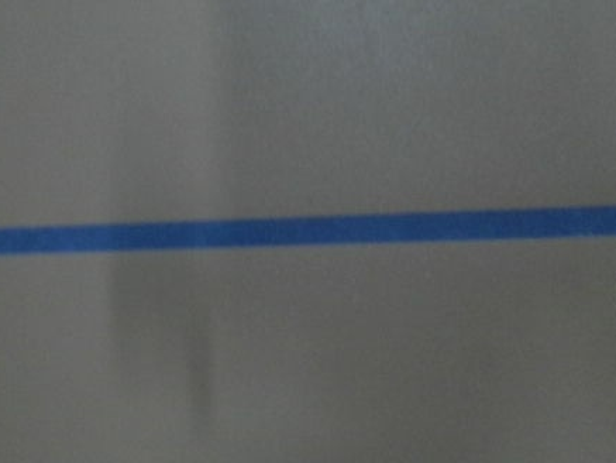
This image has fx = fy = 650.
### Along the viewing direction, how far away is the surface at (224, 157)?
~239 millimetres.

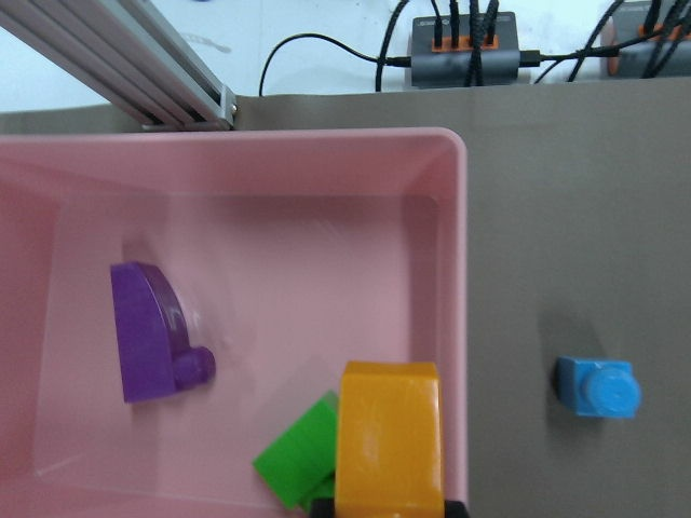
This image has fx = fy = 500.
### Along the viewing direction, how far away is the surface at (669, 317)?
~322 millimetres.

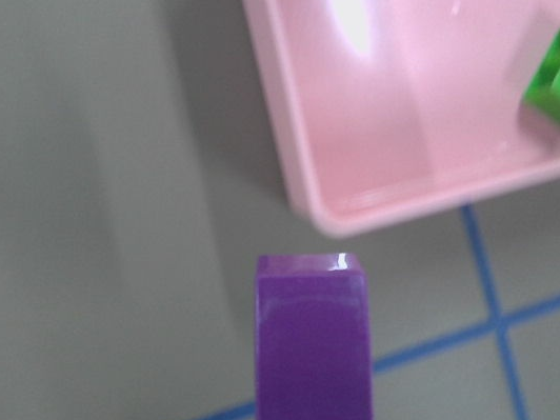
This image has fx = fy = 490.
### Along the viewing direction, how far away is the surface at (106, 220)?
~315 millimetres.

